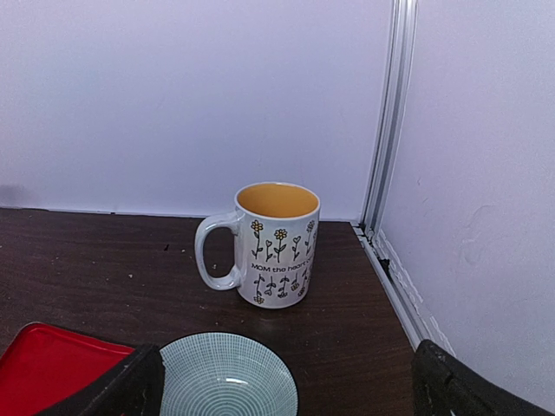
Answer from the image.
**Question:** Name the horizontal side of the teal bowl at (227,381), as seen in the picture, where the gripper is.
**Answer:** Right

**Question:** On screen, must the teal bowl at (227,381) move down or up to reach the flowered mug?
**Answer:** Up

